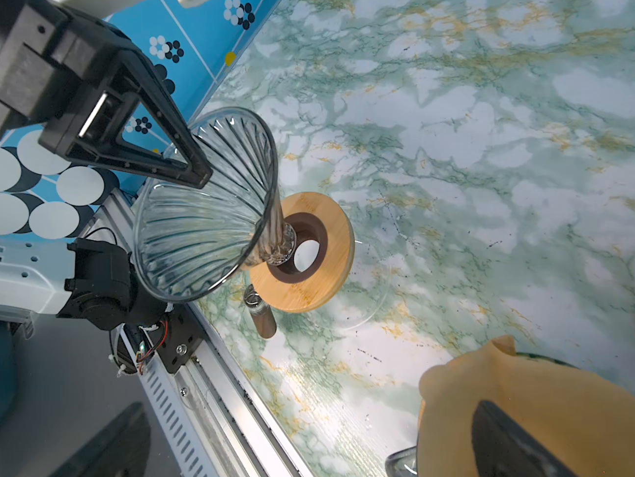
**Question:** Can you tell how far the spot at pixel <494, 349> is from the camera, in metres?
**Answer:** 0.149

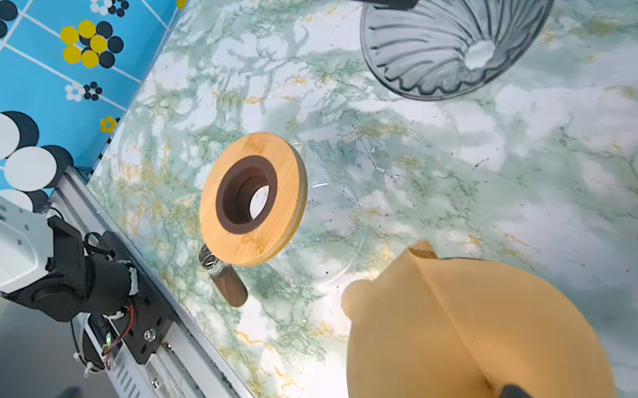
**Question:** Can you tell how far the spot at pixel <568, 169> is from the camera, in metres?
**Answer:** 0.326

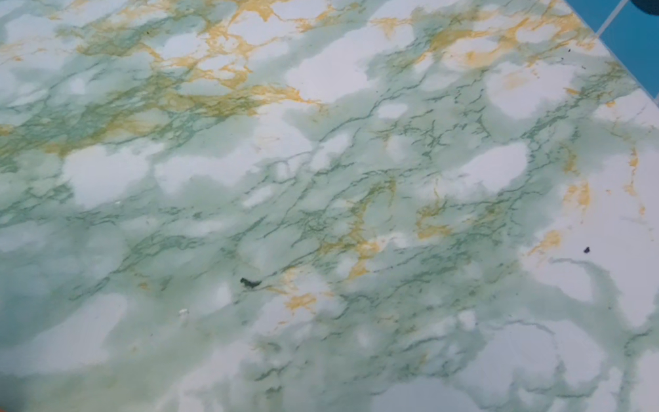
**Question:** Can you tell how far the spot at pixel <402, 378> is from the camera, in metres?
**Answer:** 0.175

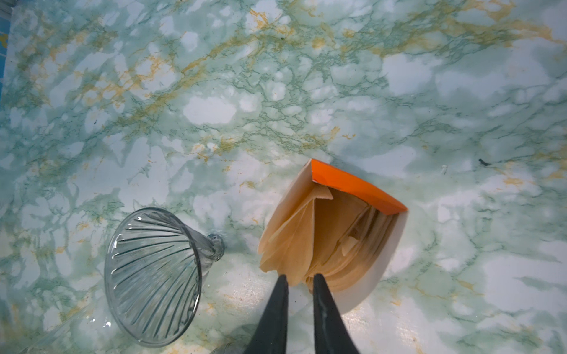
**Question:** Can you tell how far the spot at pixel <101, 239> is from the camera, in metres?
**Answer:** 0.312

